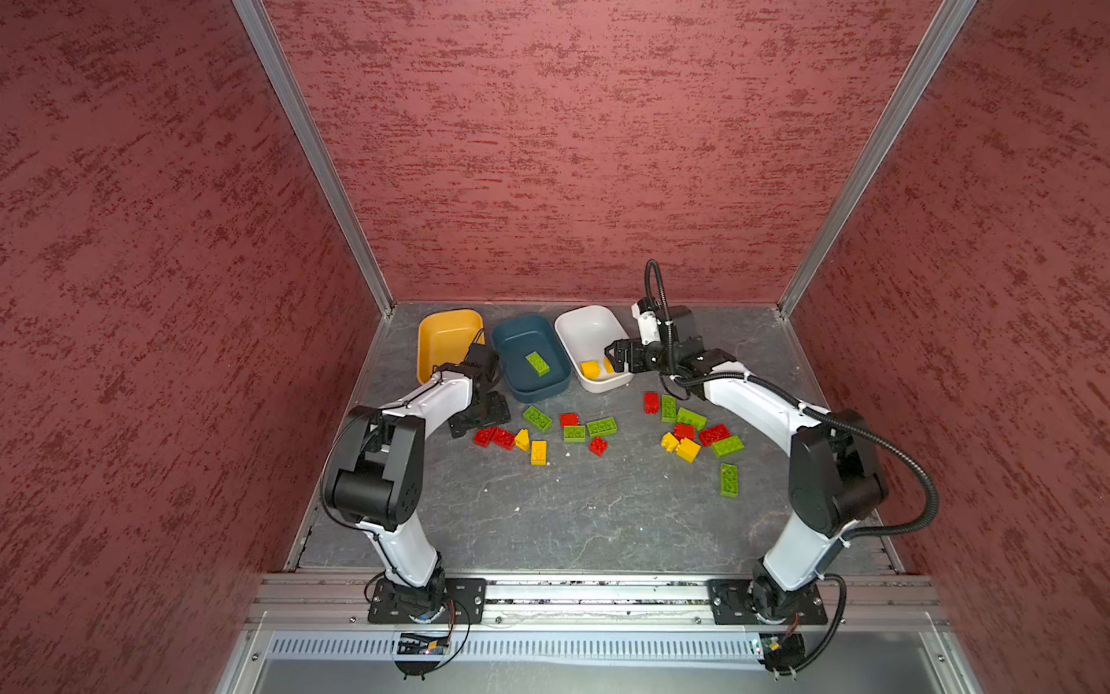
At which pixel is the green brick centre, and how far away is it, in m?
(607, 426), 0.965 m
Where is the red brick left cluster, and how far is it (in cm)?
(504, 440), 94.6 cm
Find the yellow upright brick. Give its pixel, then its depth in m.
(539, 449), 0.940 m
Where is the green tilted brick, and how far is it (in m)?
(532, 414), 0.985 m
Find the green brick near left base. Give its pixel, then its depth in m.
(541, 368), 1.073 m
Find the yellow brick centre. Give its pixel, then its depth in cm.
(590, 369), 105.6 cm
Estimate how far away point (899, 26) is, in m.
0.750
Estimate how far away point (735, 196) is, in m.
0.997
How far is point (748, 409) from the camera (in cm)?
59.1
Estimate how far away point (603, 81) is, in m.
0.805
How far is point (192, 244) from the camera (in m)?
0.625
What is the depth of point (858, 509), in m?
0.489
